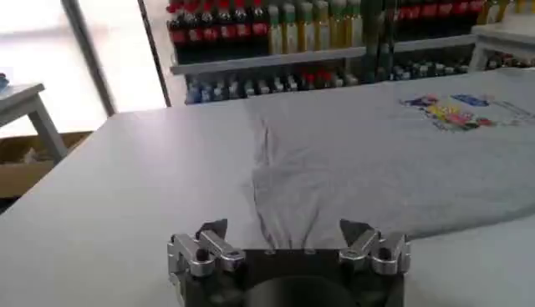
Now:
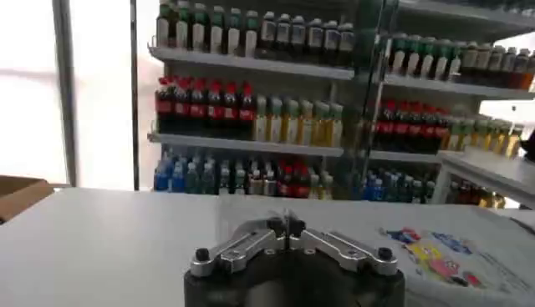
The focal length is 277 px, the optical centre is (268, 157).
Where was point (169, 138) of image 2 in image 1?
[190, 68]
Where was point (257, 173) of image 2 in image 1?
[280, 87]
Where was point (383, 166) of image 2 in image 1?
[411, 59]
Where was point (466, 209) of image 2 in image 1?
[491, 73]
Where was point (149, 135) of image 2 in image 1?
[171, 69]
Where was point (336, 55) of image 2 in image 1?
out of view
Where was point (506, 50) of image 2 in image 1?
out of view
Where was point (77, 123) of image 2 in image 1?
[102, 73]
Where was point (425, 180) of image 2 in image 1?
[457, 65]
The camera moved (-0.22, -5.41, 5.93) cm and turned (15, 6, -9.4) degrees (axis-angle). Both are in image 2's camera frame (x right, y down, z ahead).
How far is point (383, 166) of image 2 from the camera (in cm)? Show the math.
In image 1: (411, 59)
Lens distortion: small
With the camera's turn undone = (411, 59) rotated by (-15, -6, 9.4) degrees = (378, 157)
Shift in y = 157 - 166 = -9 px, too small to triangulate
Depth by eye ≈ 155.5 cm
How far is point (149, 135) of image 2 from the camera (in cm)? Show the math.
In image 1: (171, 69)
Lens distortion: small
With the camera's turn undone = (171, 69) rotated by (-15, -6, 9.4) degrees = (153, 126)
Shift in y = 126 - 135 = -9 px, too small to triangulate
Depth by eye ≈ 119.0 cm
